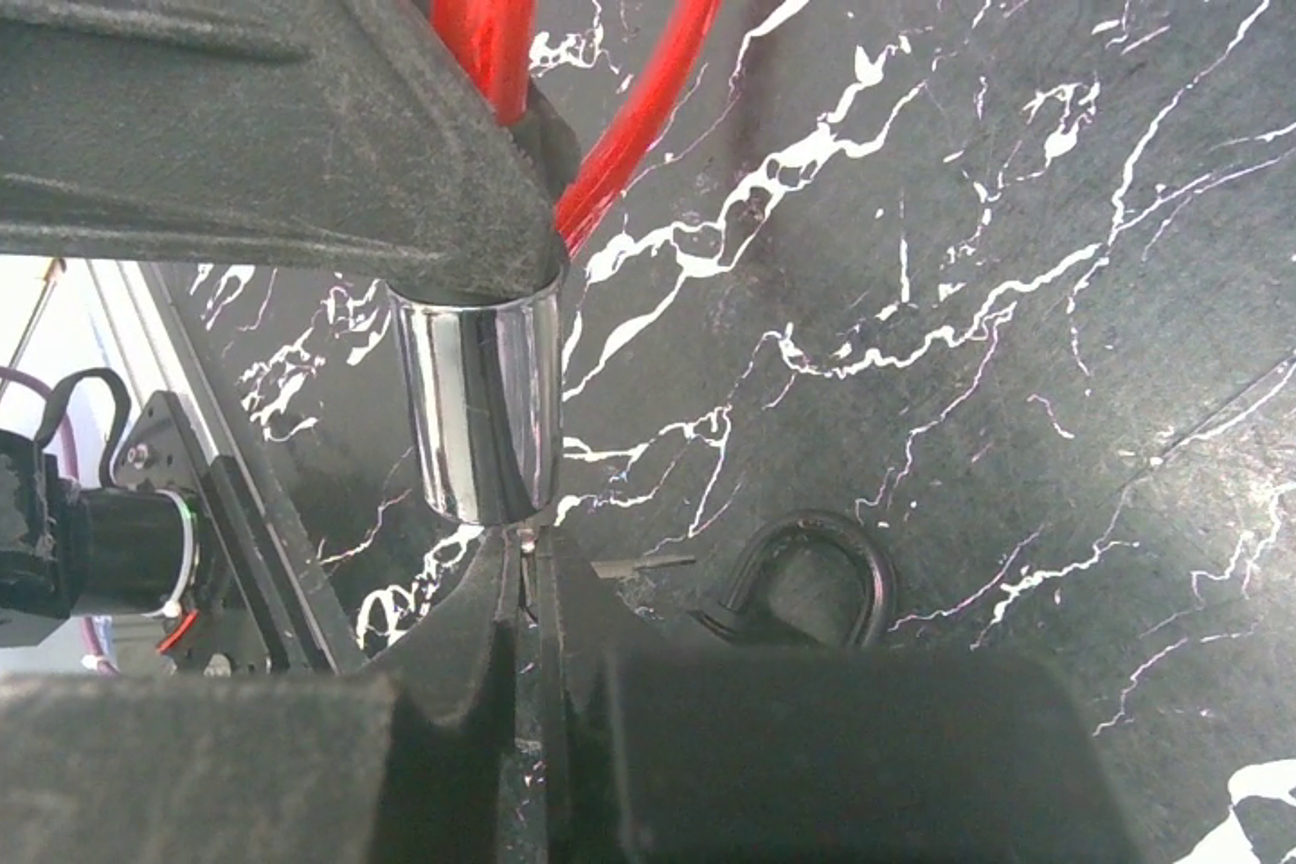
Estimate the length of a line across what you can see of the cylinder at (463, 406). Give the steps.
Actual size ≈ 2.4 cm
Edge pixels: (411, 412), (558, 396)
Apparent size = √((558 - 411)² + (412 - 396)²) = 148 px
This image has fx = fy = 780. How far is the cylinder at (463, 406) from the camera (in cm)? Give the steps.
Depth = focal length · actual size / apparent size = 780 · 2.4 / 148 = 12.6 cm
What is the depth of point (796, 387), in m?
0.222
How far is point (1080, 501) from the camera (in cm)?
17.7
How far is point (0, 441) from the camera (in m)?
0.328
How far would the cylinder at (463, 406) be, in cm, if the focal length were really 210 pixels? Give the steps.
Depth = focal length · actual size / apparent size = 210 · 2.4 / 148 = 3.4 cm
